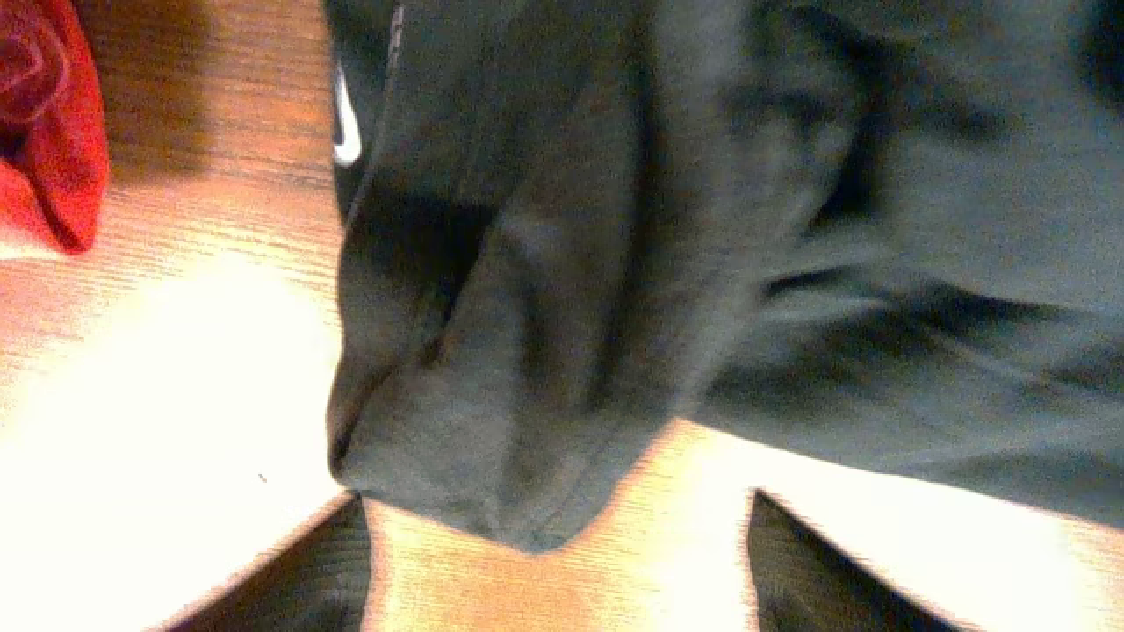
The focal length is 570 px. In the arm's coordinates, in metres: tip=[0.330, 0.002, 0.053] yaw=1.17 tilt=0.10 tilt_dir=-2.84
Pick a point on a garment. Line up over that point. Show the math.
Garment: at (731, 213)
Spot straight below the gripper: (575, 376)
Error right in the picture ≈ 0.034 m
Error up in the picture ≈ 0.042 m
Picture right, in the arm's axes = (cos(yaw), sin(yaw)) = (cos(1.17), sin(1.17)) = (0.390, 0.921)
Picture up, in the arm's axes = (-sin(yaw), cos(yaw)) = (-0.921, 0.390)
Move = error right · picture right + error up · picture up = 0.034 · (0.390, 0.921) + 0.042 · (-0.921, 0.390) = (-0.025, 0.048) m
Target = tip + move = (0.330, 0.002) + (-0.025, 0.048) = (0.305, 0.050) m
Length of the move = √((-0.025)² + 0.048²) = 0.054 m
Lined up before moving (within 0.02 m)? 0.054 ≥ 0.02, so no
